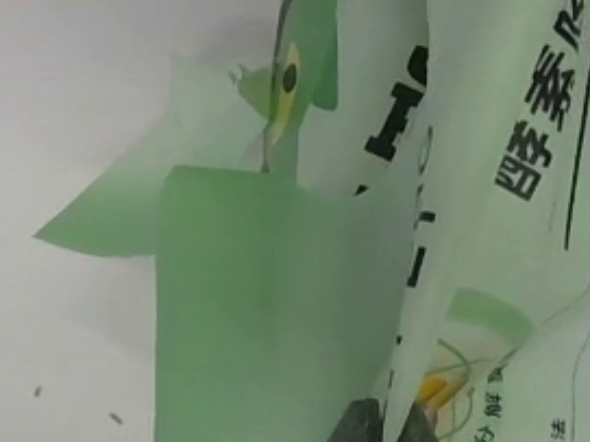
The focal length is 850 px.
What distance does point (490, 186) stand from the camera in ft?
0.43

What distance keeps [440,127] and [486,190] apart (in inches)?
0.47

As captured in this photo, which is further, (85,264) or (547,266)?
(85,264)

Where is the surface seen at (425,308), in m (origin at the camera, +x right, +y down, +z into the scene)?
(0.020, 0.013, 0.126)

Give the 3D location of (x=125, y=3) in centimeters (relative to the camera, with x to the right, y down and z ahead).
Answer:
(-6.9, -8.9, 37.2)

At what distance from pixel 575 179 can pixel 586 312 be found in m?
0.03

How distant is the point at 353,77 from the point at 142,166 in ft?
0.68

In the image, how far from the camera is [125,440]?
377 mm

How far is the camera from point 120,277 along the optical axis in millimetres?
376

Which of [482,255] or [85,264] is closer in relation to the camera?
[482,255]

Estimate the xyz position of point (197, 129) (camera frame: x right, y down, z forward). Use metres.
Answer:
(-0.039, -0.037, 0.360)

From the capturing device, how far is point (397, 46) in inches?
6.77

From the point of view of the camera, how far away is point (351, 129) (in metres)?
0.17

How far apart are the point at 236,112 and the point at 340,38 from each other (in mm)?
172

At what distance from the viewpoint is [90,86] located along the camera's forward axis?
0.38m

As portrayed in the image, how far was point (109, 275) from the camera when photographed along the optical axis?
0.38 meters

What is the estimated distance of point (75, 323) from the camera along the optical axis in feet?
1.27

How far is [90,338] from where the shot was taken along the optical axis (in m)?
0.38

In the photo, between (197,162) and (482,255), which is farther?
(197,162)

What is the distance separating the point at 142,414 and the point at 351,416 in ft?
0.86

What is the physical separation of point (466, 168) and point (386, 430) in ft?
0.14
